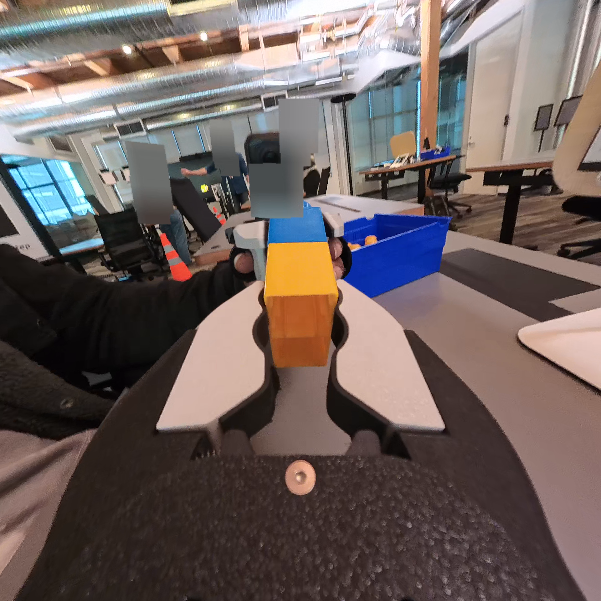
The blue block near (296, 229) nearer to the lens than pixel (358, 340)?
No

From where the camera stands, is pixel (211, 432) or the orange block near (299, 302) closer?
That would be pixel (211, 432).

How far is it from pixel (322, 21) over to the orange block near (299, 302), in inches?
Best guess: 223.8 inches.

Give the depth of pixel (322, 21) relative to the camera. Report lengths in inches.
151.8 inches.

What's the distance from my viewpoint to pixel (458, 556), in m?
Roughly 0.040 metres from the viewpoint.

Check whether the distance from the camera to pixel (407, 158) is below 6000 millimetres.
Yes

